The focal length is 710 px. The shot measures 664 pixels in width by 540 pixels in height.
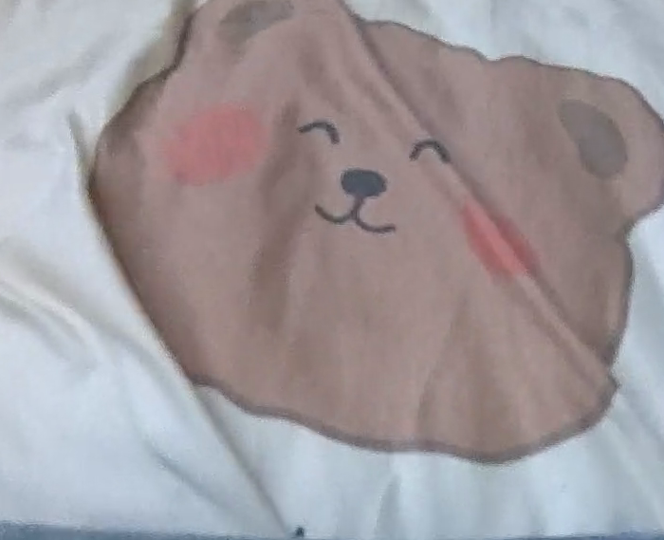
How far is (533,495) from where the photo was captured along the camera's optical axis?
170 mm

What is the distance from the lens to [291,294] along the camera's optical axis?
21.4 cm

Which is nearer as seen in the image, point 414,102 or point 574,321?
point 574,321

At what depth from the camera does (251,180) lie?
0.241 metres

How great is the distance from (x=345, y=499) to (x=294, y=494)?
0.56 inches

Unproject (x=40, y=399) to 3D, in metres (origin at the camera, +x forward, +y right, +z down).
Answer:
(0.207, -0.095, 0.035)

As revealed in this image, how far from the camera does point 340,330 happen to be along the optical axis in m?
0.206

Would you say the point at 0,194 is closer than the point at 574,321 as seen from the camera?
No

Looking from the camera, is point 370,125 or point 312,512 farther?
point 370,125

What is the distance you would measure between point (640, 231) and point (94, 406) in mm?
182

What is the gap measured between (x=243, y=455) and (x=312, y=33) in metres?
0.177

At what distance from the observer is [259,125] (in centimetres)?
25.5

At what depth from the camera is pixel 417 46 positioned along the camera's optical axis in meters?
0.273

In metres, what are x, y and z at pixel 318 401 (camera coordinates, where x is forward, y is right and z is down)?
(0.194, -0.004, 0.037)

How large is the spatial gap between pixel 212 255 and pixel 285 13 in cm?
12.8

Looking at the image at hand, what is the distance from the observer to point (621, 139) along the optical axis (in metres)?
0.236

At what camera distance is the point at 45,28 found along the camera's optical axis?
32.5 cm

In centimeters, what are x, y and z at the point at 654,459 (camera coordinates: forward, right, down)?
(17.1, 8.8, 5.1)

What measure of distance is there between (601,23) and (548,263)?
0.135 m

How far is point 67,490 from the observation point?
188mm

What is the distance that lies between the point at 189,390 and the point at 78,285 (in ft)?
0.199
